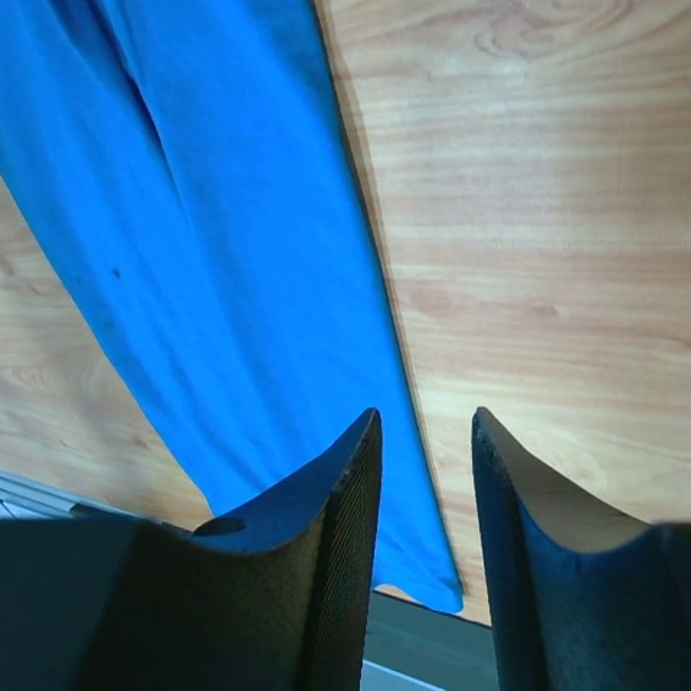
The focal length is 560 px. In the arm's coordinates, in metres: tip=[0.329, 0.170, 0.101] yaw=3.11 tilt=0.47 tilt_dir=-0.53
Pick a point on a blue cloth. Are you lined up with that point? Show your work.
Blue cloth: at (160, 137)
Where the gripper would land: (522, 271)
Gap right in the picture ≈ -0.157 m
Gap up in the picture ≈ 0.035 m
Picture right, in the arm's axes = (cos(yaw), sin(yaw)) = (cos(3.11), sin(3.11)) = (-1.000, 0.032)
Picture up, in the arm's axes = (-sin(yaw), cos(yaw)) = (-0.032, -1.000)
Move = gap right × picture right + gap up × picture up = -0.157 × (-1.000, 0.032) + 0.035 × (-0.032, -1.000) = (0.156, -0.040) m
Target = tip + move = (0.329, 0.170) + (0.156, -0.040) = (0.485, 0.130) m
Distance to move = √(0.156² + (-0.040)²) = 0.161 m
Lined up (within 0.02 m)? 0.161 ≥ 0.02, so no
